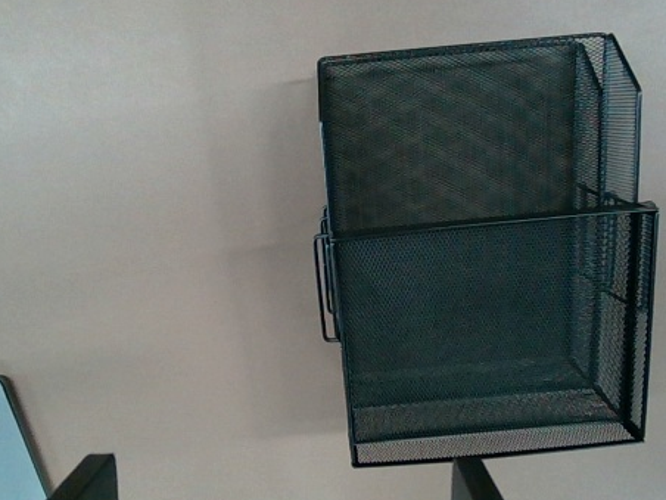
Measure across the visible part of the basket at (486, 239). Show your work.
Real size ≈ 36.7 cm
Edges: (469, 46), (505, 453)
Size in the image = √((505 - 469)² + (453 - 46)²) = 409 px
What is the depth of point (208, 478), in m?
0.657
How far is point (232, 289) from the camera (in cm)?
59.7
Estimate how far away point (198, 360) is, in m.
0.618
